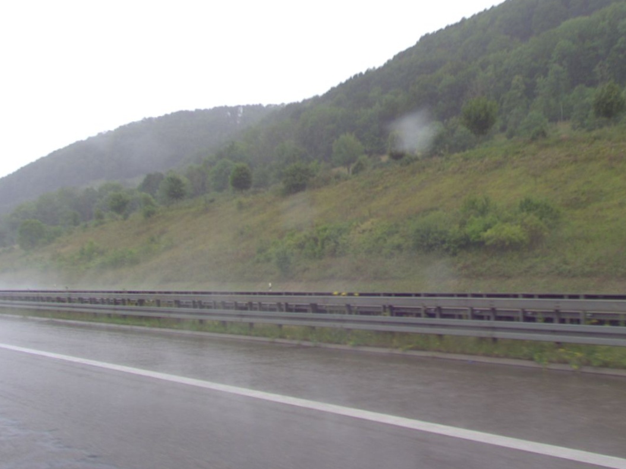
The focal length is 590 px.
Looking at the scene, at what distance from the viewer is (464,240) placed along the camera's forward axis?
41.1 meters

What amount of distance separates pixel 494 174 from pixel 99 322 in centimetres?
4505

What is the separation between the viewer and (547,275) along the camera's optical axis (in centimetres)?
3351

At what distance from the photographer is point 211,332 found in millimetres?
17850

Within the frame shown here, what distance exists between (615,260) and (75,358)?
28.6 m

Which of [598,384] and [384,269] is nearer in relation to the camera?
[598,384]

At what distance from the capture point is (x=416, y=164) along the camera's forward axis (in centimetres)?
7762

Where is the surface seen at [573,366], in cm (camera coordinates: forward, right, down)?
(930, 431, 212)

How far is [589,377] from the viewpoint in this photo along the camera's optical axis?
918 centimetres

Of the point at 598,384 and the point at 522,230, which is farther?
the point at 522,230

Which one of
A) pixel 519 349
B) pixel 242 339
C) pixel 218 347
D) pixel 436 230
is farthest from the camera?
pixel 436 230

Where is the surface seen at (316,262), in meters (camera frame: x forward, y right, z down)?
(53.88, 0.42, 2.42)

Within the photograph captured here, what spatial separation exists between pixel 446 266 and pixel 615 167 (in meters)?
18.5

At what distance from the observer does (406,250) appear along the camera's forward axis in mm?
45274

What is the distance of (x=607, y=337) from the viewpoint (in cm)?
913

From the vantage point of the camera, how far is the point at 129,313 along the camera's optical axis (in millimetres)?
21844

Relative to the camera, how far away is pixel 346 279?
45.7 metres

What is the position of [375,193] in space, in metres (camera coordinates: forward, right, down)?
(70.82, 7.57, -4.74)

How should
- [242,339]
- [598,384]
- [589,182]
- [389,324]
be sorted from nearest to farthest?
1. [598,384]
2. [389,324]
3. [242,339]
4. [589,182]

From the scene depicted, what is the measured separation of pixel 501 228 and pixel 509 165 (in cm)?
2091

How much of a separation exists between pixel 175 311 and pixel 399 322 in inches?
396

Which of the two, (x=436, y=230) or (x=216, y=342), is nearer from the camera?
(x=216, y=342)

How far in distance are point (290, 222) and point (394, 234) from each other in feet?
90.6
